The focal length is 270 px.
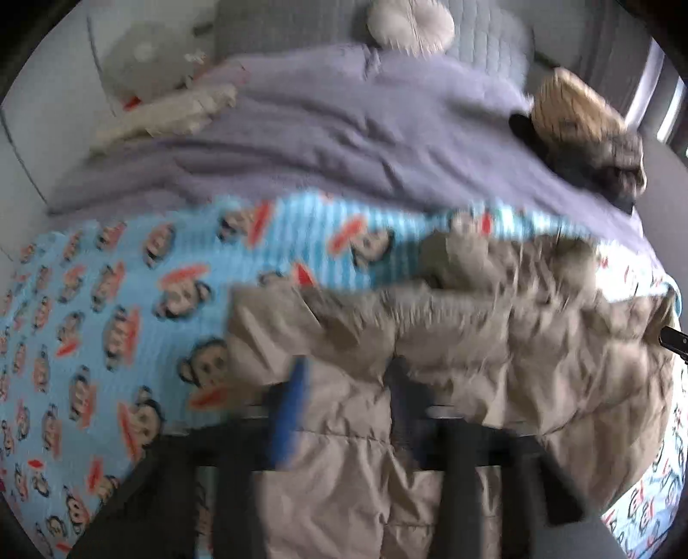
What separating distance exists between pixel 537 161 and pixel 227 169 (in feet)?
2.068

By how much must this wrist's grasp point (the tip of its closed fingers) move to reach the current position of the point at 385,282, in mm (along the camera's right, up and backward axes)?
(43, 47, -148)

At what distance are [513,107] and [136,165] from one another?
1.201m

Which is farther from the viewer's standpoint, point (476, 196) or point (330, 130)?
point (330, 130)

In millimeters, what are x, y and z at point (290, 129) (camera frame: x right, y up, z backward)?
(-102, 303, -413)

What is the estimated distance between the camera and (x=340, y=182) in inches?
14.25

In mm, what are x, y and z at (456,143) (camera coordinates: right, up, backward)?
(213, 289, -419)

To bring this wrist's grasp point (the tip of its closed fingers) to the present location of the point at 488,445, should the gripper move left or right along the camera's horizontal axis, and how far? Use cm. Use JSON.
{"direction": "right", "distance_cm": 4.2}

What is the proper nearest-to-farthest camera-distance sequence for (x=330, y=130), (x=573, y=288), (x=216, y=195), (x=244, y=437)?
(x=244, y=437) < (x=573, y=288) < (x=216, y=195) < (x=330, y=130)

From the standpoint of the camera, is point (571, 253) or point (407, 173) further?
point (407, 173)

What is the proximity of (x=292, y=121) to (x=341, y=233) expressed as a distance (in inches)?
12.68

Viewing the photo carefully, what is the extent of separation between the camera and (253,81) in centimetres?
68.6

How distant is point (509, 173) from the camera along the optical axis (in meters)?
0.392

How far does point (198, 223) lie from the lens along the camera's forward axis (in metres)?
0.298

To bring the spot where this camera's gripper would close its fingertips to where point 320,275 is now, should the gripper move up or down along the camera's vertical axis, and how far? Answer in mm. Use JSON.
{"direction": "up", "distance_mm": 54}

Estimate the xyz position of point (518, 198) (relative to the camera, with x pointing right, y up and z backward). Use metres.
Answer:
(0.293, 0.161, -0.360)

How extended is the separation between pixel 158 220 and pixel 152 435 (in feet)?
0.998

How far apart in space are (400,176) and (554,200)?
322 millimetres

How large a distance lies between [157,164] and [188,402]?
1.472 ft

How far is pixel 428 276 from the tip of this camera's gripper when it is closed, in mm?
160

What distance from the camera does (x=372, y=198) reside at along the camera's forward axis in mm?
354

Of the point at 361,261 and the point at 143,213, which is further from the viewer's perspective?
the point at 143,213

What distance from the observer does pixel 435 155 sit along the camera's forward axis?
390mm

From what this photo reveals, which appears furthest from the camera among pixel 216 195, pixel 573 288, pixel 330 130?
pixel 330 130

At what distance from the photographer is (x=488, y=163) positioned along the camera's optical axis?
1.308ft

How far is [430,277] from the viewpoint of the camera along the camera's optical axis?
0.837 feet

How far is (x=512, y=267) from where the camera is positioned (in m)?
0.229
